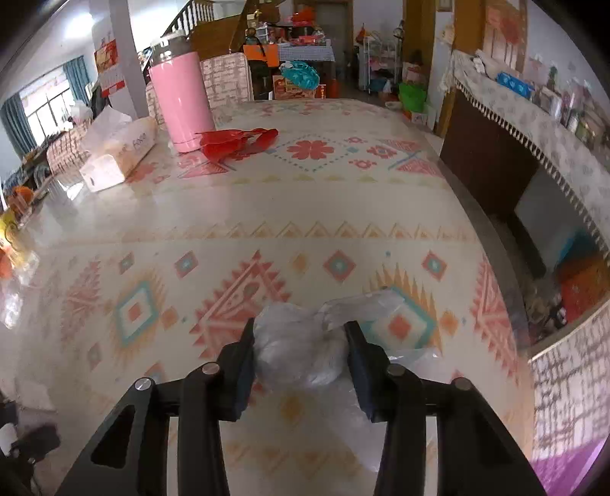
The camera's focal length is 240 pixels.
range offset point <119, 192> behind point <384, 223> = 0.070 m
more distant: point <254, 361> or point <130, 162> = Point <130, 162>
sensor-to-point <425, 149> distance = 0.251 m
